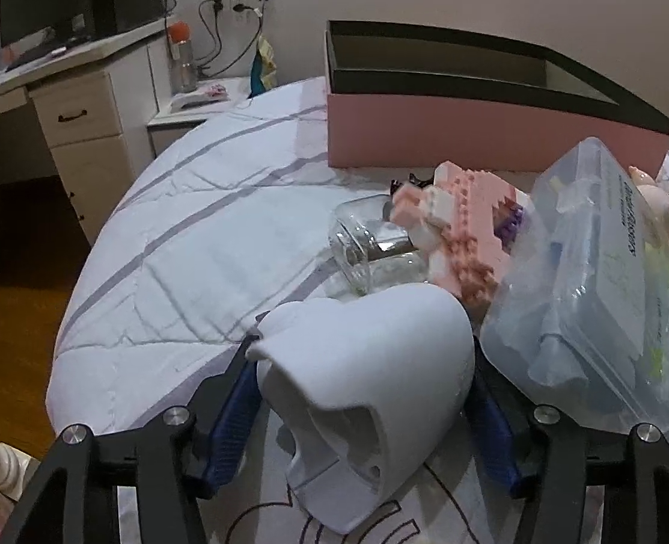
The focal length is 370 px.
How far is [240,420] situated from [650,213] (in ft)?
0.496

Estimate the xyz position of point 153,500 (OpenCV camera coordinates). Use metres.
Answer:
(-0.033, 0.042, 0.052)

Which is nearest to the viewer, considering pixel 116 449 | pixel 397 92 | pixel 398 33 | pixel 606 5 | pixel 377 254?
pixel 116 449

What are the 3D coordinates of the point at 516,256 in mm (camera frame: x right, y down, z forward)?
(50, -4, 93)

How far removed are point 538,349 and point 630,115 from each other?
0.795 feet

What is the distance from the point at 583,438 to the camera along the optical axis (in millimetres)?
60

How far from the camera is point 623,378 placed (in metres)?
0.063

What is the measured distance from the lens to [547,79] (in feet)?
1.180

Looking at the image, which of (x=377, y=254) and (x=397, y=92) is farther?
(x=397, y=92)

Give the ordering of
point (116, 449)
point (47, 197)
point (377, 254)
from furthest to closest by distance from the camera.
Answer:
1. point (47, 197)
2. point (377, 254)
3. point (116, 449)

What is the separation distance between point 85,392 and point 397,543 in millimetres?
113

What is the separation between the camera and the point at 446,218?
10.3cm

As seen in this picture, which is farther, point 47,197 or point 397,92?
point 47,197

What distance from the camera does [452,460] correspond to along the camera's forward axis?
9.4 cm

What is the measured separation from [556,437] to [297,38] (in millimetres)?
1396

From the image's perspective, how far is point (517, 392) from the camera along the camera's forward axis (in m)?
0.078

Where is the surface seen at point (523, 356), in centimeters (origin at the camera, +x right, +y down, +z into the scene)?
(4.0, 1.9, 7.1)

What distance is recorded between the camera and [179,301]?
0.451 feet

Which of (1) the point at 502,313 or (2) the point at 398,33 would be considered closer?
(1) the point at 502,313

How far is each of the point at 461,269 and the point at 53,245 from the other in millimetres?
1685

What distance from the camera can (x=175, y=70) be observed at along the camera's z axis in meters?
1.076

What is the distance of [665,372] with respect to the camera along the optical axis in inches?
2.61

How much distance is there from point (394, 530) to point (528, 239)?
8.9 cm
